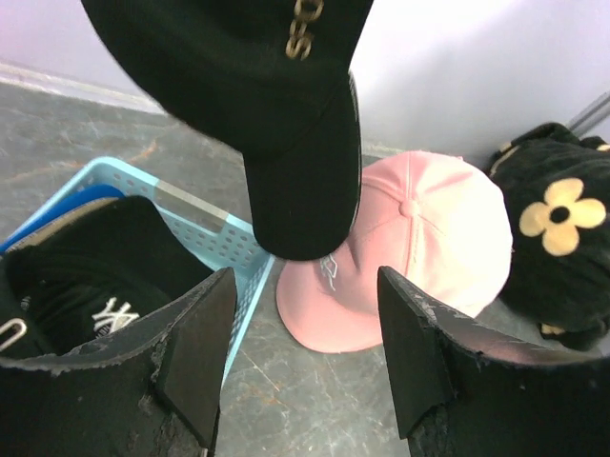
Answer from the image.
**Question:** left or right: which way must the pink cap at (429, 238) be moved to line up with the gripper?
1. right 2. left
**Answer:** 2

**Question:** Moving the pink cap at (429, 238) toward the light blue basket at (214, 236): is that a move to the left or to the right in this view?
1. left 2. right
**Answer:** 1

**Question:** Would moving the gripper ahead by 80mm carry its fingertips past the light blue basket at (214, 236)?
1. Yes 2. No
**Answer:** 2

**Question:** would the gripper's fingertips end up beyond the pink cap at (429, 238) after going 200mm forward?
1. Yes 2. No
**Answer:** 1

